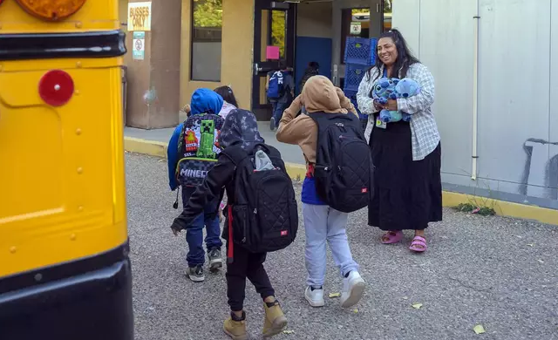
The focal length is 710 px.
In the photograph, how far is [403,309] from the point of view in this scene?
4809 mm

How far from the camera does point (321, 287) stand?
4832 mm

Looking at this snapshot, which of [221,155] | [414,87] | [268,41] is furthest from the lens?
[268,41]

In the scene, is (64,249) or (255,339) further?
(255,339)

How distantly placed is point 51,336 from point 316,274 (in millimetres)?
2825

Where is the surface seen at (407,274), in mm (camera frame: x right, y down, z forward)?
(994, 805, 5504)

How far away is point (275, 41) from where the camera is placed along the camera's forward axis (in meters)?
14.1

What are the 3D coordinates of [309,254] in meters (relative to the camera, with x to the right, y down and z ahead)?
(0.21, 0.57, 4.80)

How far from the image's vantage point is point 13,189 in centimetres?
207

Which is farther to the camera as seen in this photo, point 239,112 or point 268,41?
point 268,41

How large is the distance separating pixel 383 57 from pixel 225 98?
1380 mm

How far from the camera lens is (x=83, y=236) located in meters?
2.22

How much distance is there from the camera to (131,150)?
39.2 ft

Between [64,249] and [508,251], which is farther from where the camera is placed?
[508,251]

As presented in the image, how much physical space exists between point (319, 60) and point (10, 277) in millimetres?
12770

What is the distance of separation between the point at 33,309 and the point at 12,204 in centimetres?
32

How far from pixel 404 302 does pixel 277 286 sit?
0.93 m

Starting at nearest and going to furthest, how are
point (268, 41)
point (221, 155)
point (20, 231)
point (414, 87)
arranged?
point (20, 231)
point (221, 155)
point (414, 87)
point (268, 41)

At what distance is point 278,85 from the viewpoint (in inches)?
516

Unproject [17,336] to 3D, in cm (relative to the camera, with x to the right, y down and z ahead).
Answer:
(-76, 49, 207)

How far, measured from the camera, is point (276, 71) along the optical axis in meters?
13.3

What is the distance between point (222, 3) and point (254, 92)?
2.05m

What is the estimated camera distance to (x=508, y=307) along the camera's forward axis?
4820 mm
